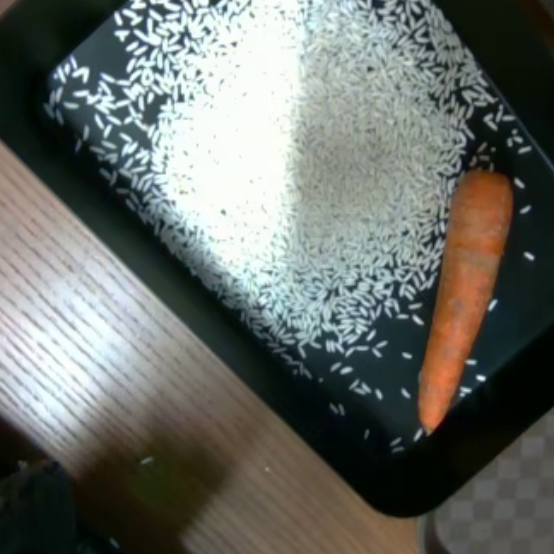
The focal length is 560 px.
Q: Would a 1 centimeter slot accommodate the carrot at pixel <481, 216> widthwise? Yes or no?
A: No
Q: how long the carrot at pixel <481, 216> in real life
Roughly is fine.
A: 12 centimeters, roughly.
